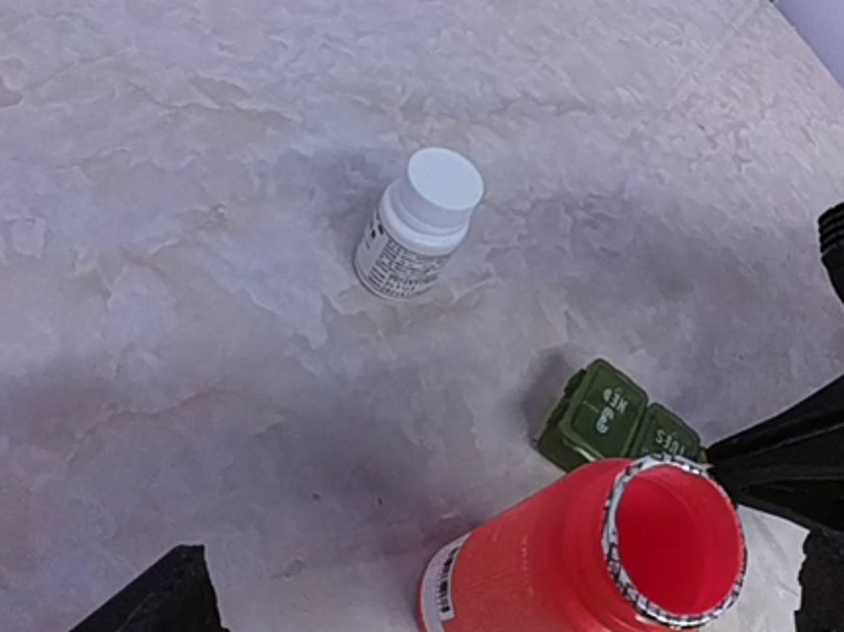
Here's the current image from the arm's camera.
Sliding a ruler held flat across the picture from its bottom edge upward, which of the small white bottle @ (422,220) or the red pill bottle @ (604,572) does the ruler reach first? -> The red pill bottle.
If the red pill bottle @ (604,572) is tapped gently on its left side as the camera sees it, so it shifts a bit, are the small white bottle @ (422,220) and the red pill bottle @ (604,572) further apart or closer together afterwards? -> Further apart.
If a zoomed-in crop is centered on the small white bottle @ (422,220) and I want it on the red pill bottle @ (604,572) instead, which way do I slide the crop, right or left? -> Right.
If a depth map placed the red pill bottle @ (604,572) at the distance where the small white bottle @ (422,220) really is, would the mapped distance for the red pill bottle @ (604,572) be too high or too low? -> Too high.
